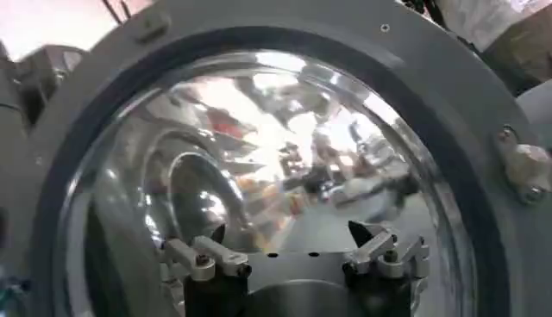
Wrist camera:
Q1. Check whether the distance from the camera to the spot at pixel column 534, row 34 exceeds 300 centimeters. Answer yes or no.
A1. no

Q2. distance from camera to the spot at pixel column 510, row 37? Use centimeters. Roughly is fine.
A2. roughly 108 centimeters

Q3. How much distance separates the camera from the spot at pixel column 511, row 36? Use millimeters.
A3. roughly 1082 millimeters

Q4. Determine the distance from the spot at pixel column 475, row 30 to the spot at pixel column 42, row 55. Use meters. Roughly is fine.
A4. roughly 1.43 meters

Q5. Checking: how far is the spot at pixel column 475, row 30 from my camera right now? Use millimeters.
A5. roughly 1150 millimeters

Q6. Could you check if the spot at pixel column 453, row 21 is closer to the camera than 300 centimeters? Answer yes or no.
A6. yes

